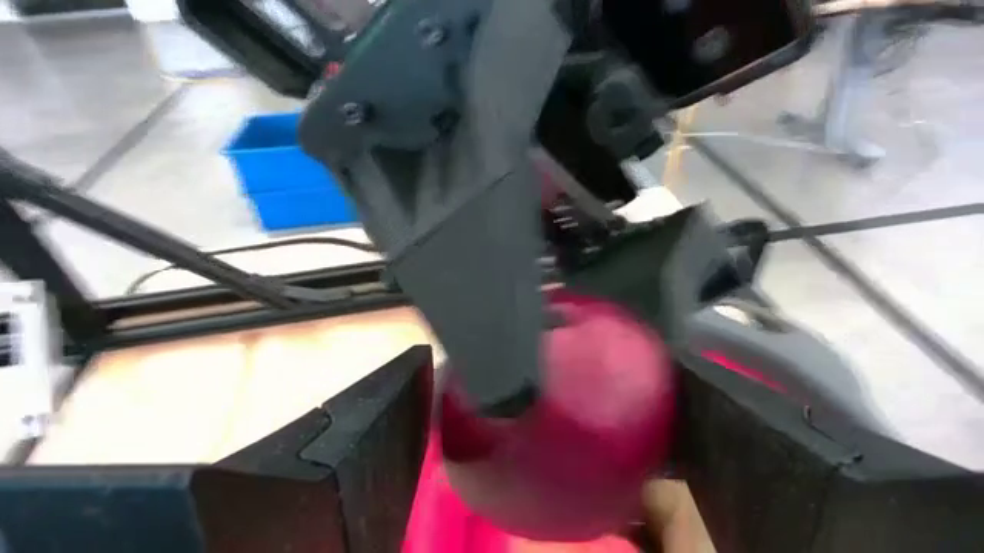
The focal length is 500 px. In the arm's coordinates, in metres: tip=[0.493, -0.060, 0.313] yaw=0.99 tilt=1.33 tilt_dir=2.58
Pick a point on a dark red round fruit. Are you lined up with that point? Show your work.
Dark red round fruit: at (569, 406)
Going straight down, the gripper lands at: (541, 362)
Offset right in the picture ≈ 0.004 m
Offset up in the picture ≈ -0.024 m
Picture right, in the arm's axes = (cos(yaw), sin(yaw)) = (cos(0.99), sin(0.99)) = (0.549, 0.836)
Picture up, in the arm's axes = (-sin(yaw), cos(yaw)) = (-0.836, 0.549)
Move = offset right · picture right + offset up · picture up = 0.004 · (0.549, 0.836) + (-0.024) · (-0.836, 0.549) = (0.022, -0.010) m
New position = tip + move = (0.493, -0.060) + (0.022, -0.010) = (0.515, -0.070) m
Length of the move = √(0.022² + (-0.010)²) = 0.024 m
Lined up (within 0.02 m)? 0.024 ≥ 0.02, so no
